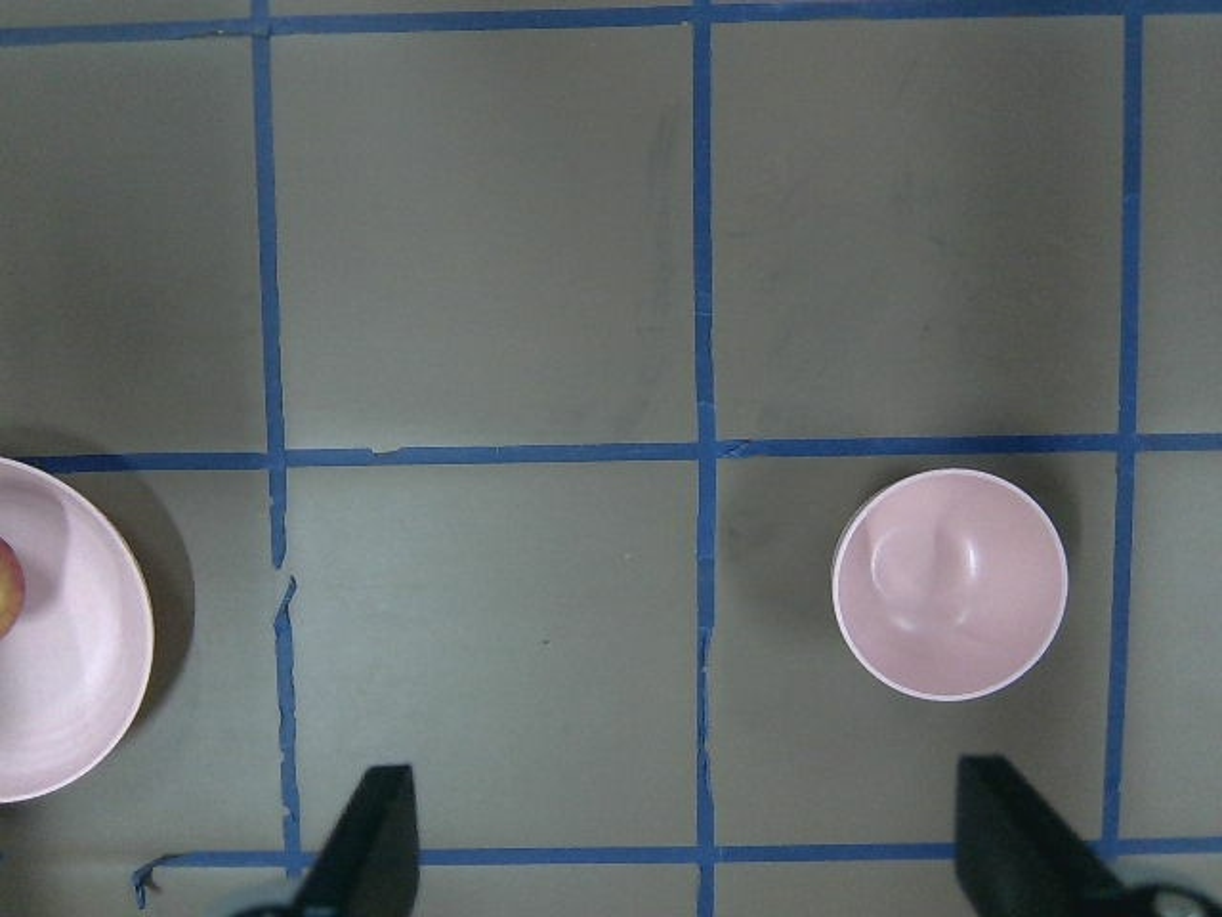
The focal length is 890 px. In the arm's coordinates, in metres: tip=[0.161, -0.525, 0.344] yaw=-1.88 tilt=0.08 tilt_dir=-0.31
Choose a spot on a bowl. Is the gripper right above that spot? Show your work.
Bowl: pixel (948, 572)
Spot straight below the gripper: (642, 551)
Offset right in the picture ≈ 0.173 m
Offset up in the picture ≈ -0.016 m
Picture right, in the arm's axes = (cos(yaw), sin(yaw)) = (cos(-1.88), sin(-1.88)) = (-0.304, -0.953)
Picture up, in the arm's axes = (-sin(yaw), cos(yaw)) = (0.953, -0.304)
Move = offset right × picture right + offset up × picture up = 0.173 × (-0.304, -0.953) + (-0.016) × (0.953, -0.304) = (-0.068, -0.160) m
Target = tip + move = (0.161, -0.525) + (-0.068, -0.160) = (0.093, -0.685) m
Distance to move = √((-0.068)² + (-0.160)²) = 0.174 m
Lined up (within 0.02 m)? 0.174 ≥ 0.02, so no
